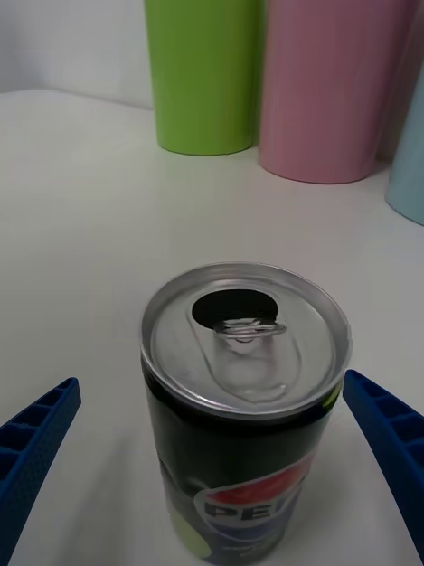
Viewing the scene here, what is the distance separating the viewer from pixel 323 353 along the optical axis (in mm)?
85

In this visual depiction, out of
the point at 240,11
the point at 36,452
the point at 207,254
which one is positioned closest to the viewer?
the point at 36,452

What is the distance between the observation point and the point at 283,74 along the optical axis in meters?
0.379

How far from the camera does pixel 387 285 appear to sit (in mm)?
268

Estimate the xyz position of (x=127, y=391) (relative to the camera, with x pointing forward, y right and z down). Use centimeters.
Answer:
(19.1, -4.6, 5.8)

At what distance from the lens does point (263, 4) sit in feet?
1.372

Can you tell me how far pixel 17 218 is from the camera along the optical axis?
34.7 centimetres

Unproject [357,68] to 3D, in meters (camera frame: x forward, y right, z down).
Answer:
(0.349, 0.144, -0.213)

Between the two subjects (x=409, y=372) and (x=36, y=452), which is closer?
(x=36, y=452)

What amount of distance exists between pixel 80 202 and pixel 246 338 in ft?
1.111

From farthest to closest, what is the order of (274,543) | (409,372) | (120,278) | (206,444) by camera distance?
1. (120,278)
2. (409,372)
3. (274,543)
4. (206,444)

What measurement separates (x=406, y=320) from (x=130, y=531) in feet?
0.669

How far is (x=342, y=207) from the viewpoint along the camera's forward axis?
1.227 ft

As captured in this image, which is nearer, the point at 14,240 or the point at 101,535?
the point at 101,535

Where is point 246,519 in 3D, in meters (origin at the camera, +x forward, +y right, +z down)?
(0.100, 0.010, 0.067)

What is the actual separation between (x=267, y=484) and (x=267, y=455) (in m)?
0.015

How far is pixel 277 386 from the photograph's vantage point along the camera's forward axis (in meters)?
0.078

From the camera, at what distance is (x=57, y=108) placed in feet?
2.401

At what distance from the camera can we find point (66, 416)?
0.126m

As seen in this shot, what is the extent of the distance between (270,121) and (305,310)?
0.383 meters

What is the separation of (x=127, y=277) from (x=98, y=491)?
0.509 ft

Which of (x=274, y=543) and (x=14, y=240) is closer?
(x=274, y=543)

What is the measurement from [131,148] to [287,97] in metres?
0.243
